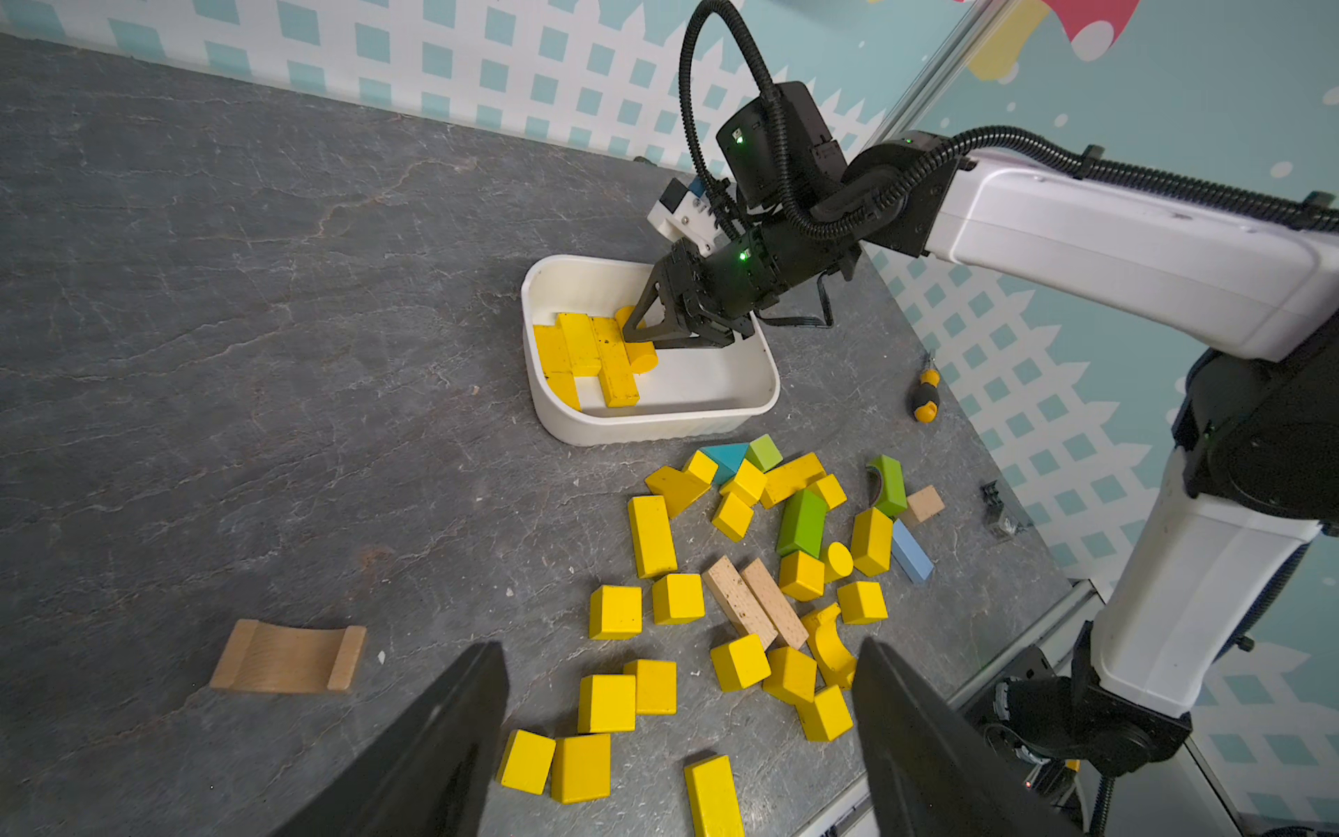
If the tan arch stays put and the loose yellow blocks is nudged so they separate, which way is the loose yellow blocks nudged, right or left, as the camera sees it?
right
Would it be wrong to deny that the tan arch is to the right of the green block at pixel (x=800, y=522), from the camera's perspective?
no
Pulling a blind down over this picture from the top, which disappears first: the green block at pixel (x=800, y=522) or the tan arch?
the green block
